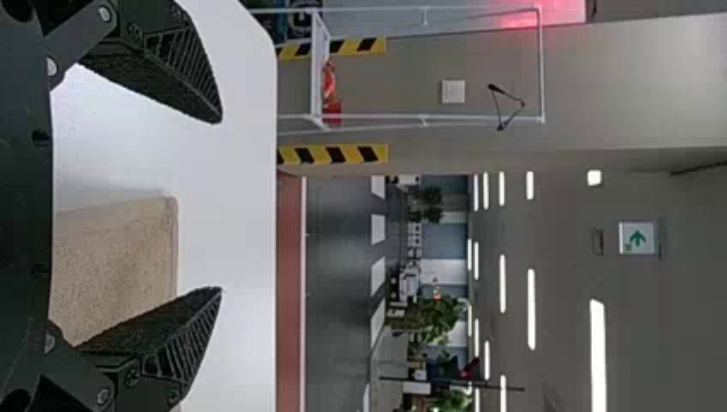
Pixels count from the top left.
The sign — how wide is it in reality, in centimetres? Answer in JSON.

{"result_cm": 24}

